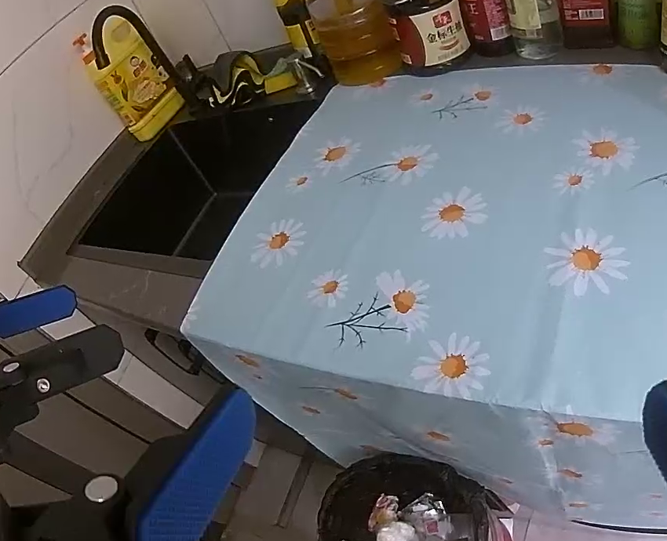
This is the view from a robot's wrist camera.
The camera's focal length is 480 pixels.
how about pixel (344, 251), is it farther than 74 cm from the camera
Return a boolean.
False

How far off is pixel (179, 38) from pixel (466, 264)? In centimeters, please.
~81.4 cm.

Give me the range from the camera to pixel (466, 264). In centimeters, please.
~38.0 cm.

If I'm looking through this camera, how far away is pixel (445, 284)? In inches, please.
~14.9 in.

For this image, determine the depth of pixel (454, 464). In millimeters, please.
~540 mm.

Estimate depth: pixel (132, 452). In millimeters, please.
~989 mm.

